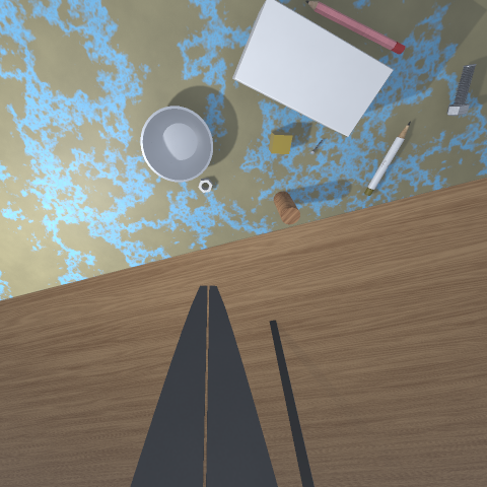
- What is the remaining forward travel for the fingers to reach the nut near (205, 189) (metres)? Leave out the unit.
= 0.291
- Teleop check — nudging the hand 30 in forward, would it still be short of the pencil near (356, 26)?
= No
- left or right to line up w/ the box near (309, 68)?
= right
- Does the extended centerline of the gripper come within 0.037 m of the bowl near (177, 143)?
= No
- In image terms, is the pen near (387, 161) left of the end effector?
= No
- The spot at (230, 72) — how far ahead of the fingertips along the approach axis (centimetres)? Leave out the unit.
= 30.0
